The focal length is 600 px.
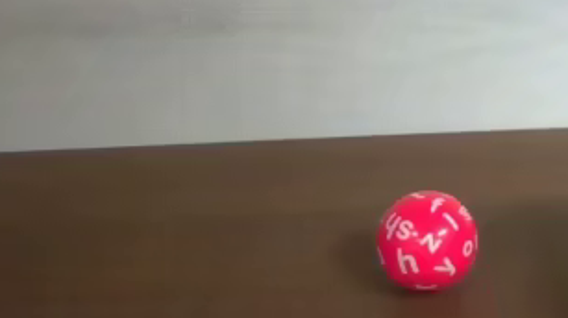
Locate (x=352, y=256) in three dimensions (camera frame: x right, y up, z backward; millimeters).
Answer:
(51, -72, -440)

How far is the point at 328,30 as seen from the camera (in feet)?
1.986

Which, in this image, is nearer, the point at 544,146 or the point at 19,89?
the point at 544,146

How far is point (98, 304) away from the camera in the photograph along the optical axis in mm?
429

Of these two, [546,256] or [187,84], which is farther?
[187,84]

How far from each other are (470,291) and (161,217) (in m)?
0.275

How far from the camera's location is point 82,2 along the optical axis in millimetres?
634

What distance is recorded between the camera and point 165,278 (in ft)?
1.471

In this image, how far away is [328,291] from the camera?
1.332 feet

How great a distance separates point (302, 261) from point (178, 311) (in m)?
0.094

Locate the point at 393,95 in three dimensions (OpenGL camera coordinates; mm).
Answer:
(114, 66, -621)

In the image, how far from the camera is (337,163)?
23.22 inches

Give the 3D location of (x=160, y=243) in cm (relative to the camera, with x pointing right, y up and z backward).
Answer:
(-9.7, -6.8, -49.4)

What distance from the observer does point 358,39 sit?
604 millimetres

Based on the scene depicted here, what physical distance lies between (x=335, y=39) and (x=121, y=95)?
0.769 feet

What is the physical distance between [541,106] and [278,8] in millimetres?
284

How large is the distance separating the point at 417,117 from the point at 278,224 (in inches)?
8.55

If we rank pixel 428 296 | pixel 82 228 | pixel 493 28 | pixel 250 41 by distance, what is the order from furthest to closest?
pixel 250 41, pixel 493 28, pixel 82 228, pixel 428 296

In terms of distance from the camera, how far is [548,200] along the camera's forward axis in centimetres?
47.5

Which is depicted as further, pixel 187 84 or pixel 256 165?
pixel 187 84

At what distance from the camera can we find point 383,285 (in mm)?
401

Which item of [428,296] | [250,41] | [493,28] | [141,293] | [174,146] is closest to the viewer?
[428,296]

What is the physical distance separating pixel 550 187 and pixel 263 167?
10.66 inches
